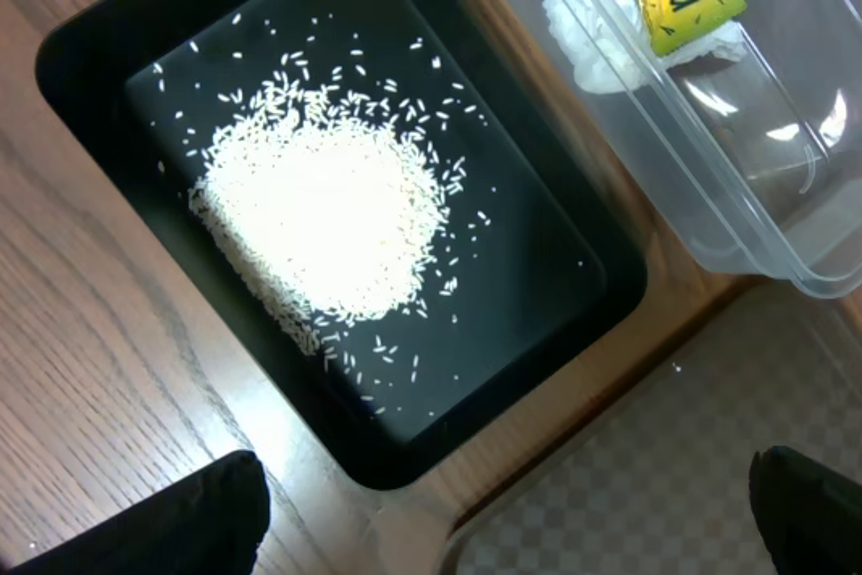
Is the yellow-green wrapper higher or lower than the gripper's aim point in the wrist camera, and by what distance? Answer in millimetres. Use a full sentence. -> On the wrist cam picture, the yellow-green wrapper is away from where the fingers aim, vertically, by 75 mm up.
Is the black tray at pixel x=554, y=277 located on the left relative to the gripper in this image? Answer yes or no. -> No
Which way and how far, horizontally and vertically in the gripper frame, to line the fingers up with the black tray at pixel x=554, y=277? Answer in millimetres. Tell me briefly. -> Move the gripper 28 mm right and 56 mm down.
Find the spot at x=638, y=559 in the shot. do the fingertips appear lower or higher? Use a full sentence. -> The fingertips are higher in the shot.
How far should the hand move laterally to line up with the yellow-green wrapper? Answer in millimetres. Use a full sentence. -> I need to move sideways to line up with the yellow-green wrapper, and the move is 91 mm right.
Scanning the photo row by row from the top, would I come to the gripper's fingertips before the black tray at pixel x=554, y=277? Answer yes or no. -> No.
